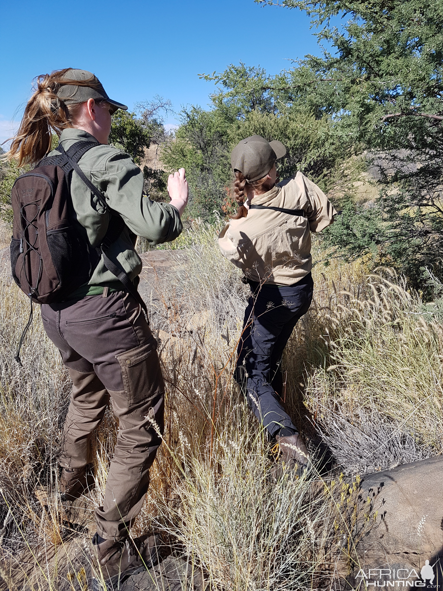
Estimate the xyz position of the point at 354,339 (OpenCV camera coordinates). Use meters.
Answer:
(1.07, 0.36, 3.07)

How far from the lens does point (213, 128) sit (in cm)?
1312

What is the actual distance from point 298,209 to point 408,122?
5.19 feet

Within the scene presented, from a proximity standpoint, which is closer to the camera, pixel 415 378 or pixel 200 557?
pixel 200 557

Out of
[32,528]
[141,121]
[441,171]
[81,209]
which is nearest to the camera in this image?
[81,209]

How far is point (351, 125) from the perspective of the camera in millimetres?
3059

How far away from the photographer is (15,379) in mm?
2559

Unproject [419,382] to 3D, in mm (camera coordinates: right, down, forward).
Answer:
(1265, 557, 2428)

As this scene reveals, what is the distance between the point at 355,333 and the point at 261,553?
80.1 inches

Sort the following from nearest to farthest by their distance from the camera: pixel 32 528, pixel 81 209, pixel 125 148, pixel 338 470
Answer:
pixel 81 209, pixel 32 528, pixel 338 470, pixel 125 148

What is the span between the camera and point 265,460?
192 centimetres

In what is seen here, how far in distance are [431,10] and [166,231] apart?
2816 millimetres

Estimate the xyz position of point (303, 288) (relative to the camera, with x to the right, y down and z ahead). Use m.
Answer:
(0.50, -0.04, 2.33)

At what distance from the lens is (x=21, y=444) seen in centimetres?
213

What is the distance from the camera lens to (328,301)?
3.58m

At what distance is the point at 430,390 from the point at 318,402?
76 cm

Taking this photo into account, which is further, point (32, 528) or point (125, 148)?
point (125, 148)

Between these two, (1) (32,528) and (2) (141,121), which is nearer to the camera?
(1) (32,528)

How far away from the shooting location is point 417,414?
2348 millimetres

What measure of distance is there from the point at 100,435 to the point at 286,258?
1538 mm

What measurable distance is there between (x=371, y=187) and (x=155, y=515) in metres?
15.3

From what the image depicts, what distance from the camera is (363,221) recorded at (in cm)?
377

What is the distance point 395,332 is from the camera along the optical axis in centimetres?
284
